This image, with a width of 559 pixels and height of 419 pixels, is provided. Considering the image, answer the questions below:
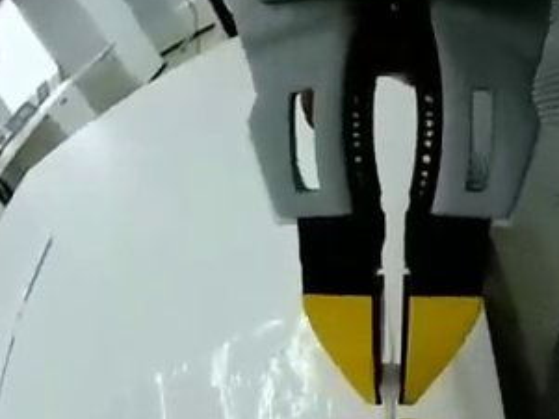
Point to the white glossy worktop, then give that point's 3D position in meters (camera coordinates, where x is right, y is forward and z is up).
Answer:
(112, 408), at (-0.145, 0.269, -0.151)

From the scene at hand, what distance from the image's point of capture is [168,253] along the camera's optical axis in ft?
1.161

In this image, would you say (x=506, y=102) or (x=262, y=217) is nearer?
(x=506, y=102)

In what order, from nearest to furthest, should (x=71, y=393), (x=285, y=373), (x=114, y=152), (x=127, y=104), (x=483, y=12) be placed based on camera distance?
(x=483, y=12) < (x=285, y=373) < (x=71, y=393) < (x=114, y=152) < (x=127, y=104)

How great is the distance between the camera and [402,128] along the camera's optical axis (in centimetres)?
30.4

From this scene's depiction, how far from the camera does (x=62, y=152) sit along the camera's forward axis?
944 mm

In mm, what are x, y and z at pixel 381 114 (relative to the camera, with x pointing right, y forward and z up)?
(87, 332, 85)

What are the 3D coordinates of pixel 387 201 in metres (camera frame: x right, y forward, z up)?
(0.073, 0.261, 0.006)

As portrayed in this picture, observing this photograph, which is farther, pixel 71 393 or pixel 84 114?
pixel 84 114

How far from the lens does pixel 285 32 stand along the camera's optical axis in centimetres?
9.8

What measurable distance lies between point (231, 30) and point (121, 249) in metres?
0.777

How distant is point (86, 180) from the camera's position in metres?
0.640

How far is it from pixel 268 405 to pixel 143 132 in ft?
1.724

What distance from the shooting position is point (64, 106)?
2867 mm

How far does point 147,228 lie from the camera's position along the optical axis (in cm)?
40.4

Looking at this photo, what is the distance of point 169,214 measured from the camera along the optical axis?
0.398m

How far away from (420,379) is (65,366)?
0.365 meters

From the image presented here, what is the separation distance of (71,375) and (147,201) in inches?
8.32
